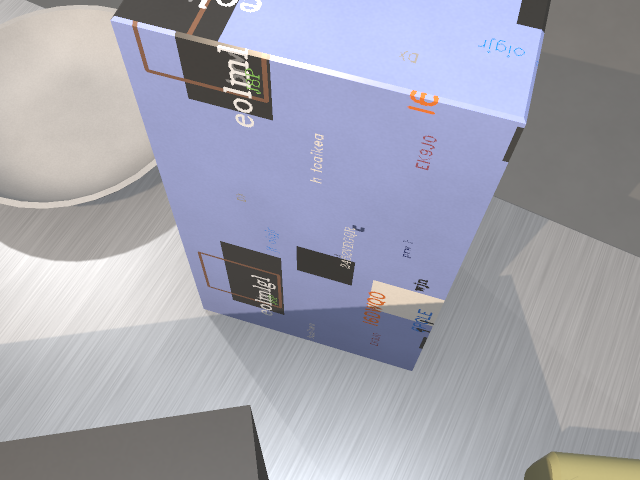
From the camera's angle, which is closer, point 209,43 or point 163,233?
point 209,43

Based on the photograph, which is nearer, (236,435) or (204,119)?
(236,435)

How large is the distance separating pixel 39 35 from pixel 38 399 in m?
0.184

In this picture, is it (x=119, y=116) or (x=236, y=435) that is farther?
(x=119, y=116)

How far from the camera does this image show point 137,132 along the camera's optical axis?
32.9 cm

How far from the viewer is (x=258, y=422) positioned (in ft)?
0.881

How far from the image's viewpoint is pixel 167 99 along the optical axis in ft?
0.549

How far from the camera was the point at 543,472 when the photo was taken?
236 millimetres

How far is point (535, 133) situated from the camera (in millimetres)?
1265

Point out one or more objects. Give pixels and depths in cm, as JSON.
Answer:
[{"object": "box", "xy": [331, 151], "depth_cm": 16.5}]

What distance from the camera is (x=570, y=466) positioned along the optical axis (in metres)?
0.227

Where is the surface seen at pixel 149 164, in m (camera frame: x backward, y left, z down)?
(-0.299, 0.075, -0.033)

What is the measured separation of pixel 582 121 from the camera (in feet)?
4.204

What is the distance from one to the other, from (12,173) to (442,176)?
0.230 m

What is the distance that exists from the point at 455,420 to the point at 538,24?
17.0 cm

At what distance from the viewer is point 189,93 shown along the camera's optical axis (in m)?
0.162

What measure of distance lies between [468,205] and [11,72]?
0.267 metres

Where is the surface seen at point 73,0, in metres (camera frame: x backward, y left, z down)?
(-1.401, 0.506, -0.492)
